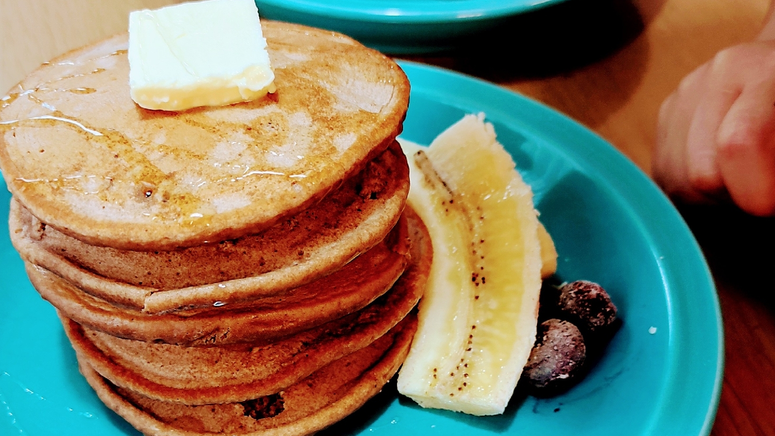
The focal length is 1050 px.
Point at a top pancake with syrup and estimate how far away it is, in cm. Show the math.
Location: (192, 148)
Endpoints: (2, 171), (405, 108)
Span in the image = √((405 − 2)² + (171 − 108)²) = 408 px
True span ≈ 9.1 cm
Distance = focal length × true span ÷ span in the image = 1050 × 9.1 ÷ 408 = 23.4 cm
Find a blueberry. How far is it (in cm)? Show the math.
Location: (555, 354)
Endpoints: (539, 388), (571, 322)
Span in the image = √((571 − 539)² + (388 − 322)²) = 73 px
True span ≈ 1.9 cm
Distance = focal length × true span ÷ span in the image = 1050 × 1.9 ÷ 73 = 27.3 cm
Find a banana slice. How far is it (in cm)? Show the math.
Location: (471, 271)
Endpoints: (471, 413), (474, 115)
Span in the image = √((474 − 471)² + (413 − 115)²) = 298 px
True span ≈ 8.1 cm
Distance = focal length × true span ÷ span in the image = 1050 × 8.1 ÷ 298 = 28.5 cm
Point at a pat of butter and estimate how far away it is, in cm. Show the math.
Location: (199, 55)
Endpoints: (131, 61), (265, 48)
Span in the image = √((265 − 131)² + (61 − 48)²) = 135 px
True span ≈ 3.1 cm
Distance = focal length × true span ÷ span in the image = 1050 × 3.1 ÷ 135 = 24.1 cm
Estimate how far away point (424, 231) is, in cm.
29.1
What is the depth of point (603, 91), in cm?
37.0
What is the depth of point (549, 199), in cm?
30.3
